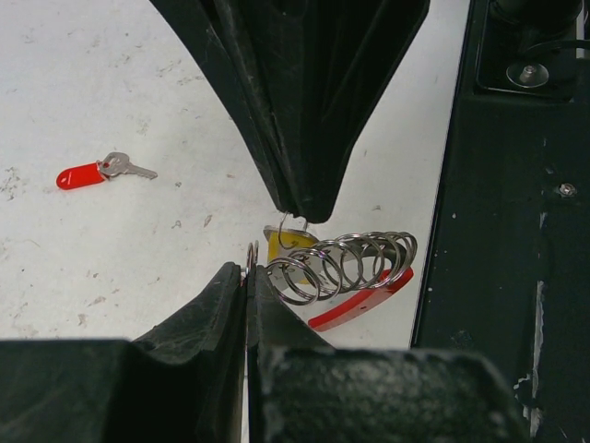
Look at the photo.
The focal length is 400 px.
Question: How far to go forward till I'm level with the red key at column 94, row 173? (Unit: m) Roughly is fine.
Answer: 0.17 m

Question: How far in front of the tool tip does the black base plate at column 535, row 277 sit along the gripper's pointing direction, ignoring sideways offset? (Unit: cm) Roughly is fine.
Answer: 5 cm

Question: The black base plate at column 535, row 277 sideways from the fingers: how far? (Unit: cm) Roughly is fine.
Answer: right 18 cm

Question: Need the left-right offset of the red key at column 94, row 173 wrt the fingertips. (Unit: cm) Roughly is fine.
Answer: left 14 cm

